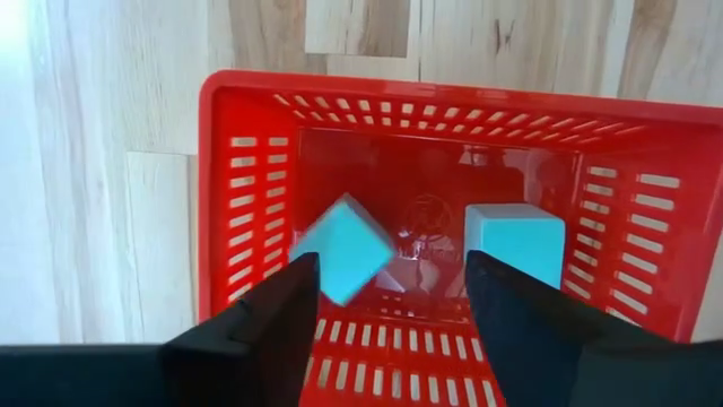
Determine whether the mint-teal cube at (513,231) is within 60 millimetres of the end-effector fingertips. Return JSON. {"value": true}
